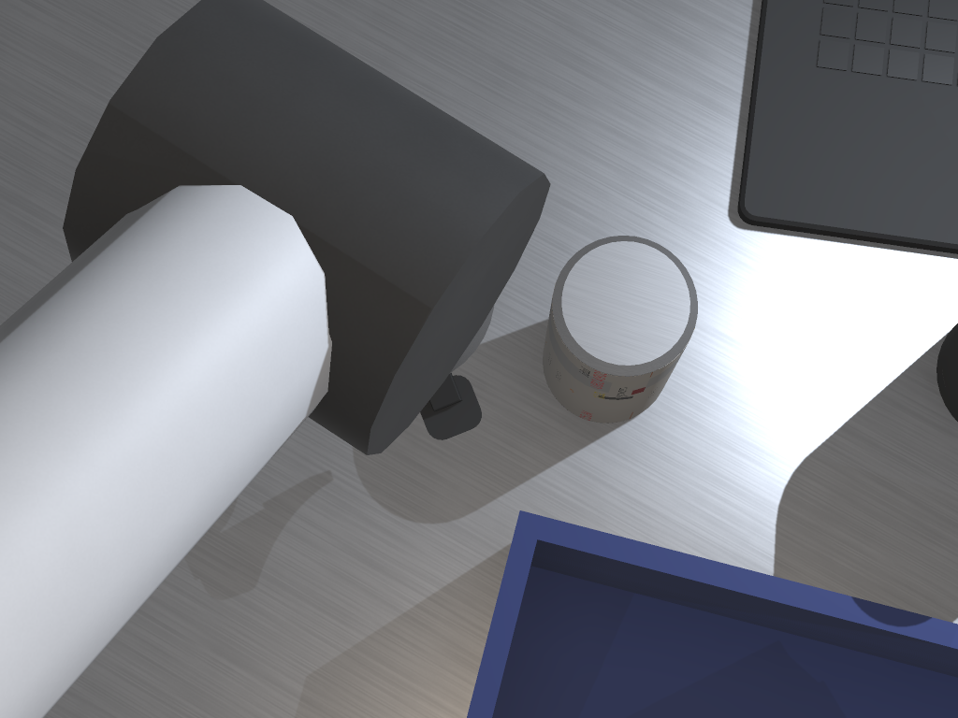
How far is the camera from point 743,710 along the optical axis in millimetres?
780

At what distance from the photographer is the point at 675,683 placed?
78.3 centimetres

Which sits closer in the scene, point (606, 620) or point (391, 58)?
point (606, 620)

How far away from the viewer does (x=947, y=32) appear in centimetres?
85.1

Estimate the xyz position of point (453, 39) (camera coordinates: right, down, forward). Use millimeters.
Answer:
(-14, -176, 865)

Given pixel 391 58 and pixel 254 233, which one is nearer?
pixel 254 233

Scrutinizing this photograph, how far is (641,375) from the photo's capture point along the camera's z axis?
2.303 feet

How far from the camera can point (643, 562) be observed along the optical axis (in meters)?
0.680

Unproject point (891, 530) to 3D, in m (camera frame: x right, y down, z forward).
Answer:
(0.211, 0.088, 0.803)

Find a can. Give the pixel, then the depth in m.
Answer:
(617, 327), 0.702 m

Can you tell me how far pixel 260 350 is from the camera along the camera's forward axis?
419mm

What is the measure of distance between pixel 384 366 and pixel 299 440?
383 mm

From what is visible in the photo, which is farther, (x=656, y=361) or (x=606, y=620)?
(x=606, y=620)

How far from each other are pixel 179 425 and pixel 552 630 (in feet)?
1.395

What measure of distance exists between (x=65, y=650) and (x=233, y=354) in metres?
0.088

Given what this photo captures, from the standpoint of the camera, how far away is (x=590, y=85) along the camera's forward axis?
0.858 meters

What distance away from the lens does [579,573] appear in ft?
2.532

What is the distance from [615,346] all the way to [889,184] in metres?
0.224
